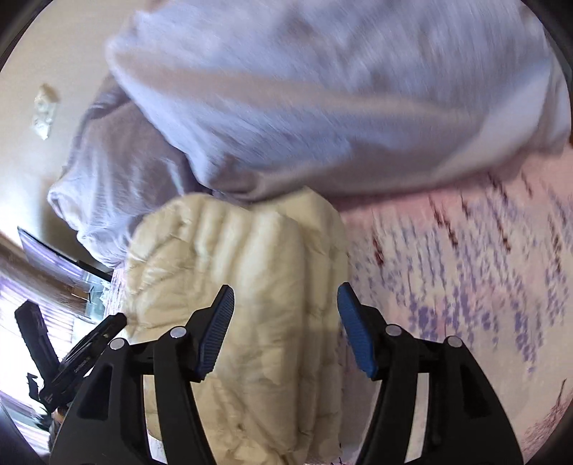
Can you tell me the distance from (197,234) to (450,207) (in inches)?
10.81

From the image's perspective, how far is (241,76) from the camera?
6.07 inches

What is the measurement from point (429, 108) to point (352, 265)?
178 mm

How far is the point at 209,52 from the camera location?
144mm

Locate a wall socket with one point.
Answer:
[45, 111]

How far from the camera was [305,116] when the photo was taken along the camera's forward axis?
166 mm

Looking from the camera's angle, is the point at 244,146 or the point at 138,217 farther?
the point at 138,217

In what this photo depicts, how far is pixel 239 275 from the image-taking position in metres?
0.170

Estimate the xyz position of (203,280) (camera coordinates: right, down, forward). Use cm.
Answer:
(-7.7, 4.5, 19.3)

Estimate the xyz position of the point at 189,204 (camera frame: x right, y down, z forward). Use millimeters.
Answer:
(-109, -32, 231)

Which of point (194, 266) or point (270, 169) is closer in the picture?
point (194, 266)

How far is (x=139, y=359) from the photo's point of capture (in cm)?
5.9

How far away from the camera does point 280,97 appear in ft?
0.518

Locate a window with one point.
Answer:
[22, 286]

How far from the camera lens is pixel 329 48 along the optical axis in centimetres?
12.5

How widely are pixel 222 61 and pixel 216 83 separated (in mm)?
23

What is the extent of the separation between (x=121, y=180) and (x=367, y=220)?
0.367 meters

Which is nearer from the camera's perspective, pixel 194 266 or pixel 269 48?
pixel 269 48

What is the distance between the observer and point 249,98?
161 millimetres
